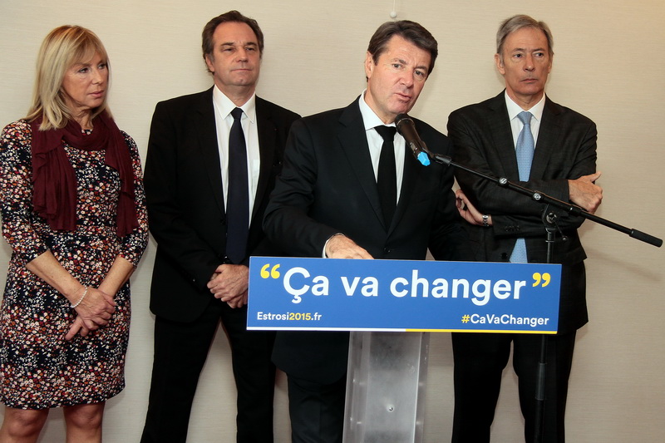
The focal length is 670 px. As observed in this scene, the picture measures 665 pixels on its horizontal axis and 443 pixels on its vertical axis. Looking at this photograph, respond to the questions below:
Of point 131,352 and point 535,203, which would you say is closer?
point 535,203

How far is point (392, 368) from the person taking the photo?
1.76 meters

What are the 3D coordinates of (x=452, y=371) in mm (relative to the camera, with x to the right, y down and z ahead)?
(687, 855, 3854)

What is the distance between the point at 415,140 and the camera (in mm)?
1911

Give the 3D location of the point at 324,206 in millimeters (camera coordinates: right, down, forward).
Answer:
(-26, -49, 2215)

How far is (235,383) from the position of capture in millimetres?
3420

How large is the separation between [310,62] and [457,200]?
3.91 ft

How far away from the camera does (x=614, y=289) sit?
3.88 meters

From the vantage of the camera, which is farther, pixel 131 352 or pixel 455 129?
pixel 131 352

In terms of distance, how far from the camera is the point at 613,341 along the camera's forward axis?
3900mm

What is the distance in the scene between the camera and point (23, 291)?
2516 mm

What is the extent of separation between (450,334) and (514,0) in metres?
1.89

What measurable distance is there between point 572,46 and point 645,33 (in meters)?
0.43

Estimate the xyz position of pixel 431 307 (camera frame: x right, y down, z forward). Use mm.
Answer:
(250, 216, 1698)

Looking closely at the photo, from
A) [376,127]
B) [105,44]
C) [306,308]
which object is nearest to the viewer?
[306,308]

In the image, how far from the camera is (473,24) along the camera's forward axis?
3.71 m

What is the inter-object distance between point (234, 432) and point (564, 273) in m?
1.94

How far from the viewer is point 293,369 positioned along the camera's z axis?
2117mm

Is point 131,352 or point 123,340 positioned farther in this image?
point 131,352

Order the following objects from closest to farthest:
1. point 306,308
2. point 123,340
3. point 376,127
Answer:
point 306,308 → point 376,127 → point 123,340

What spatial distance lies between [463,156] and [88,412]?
1840 mm

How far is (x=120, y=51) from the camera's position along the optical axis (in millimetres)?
3395

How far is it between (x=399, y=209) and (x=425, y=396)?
645 millimetres
